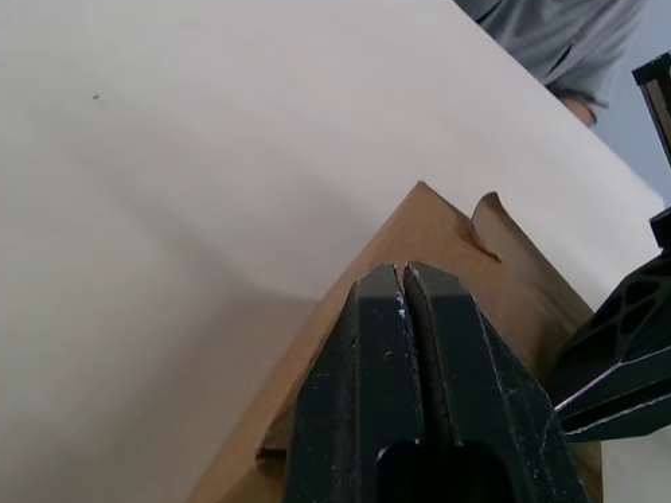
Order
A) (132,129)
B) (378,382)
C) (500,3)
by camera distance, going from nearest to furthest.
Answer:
1. (378,382)
2. (132,129)
3. (500,3)

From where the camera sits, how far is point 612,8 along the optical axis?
32.86 inches

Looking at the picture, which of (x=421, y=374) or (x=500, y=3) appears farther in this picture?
(x=500, y=3)

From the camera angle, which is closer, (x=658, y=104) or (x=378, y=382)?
(x=378, y=382)

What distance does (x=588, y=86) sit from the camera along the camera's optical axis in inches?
35.14

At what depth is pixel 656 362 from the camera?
4.09 inches

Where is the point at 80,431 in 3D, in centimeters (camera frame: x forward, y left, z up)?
(11.8, 5.7, -4.0)

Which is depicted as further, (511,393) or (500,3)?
(500,3)

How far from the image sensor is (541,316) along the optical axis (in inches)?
5.36

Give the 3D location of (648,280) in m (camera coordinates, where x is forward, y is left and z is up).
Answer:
(0.120, -0.073, -0.007)

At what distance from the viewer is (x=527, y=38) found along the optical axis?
33.60 inches

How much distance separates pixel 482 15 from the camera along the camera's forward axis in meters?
0.843

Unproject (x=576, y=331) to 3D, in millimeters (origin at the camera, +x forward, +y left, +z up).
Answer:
(129, -60, -20)

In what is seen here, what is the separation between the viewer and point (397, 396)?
0.061 metres

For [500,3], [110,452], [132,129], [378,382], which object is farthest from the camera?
[500,3]

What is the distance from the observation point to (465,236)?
139 mm

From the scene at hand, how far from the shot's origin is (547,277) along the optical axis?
15.2 centimetres

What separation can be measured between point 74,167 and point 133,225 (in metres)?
0.026

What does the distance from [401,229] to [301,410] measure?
7.2cm

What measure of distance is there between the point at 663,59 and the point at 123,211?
161mm

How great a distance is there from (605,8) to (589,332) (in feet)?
3.001

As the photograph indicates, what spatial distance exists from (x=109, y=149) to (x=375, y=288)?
0.425ft

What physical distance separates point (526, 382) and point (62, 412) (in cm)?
10.3
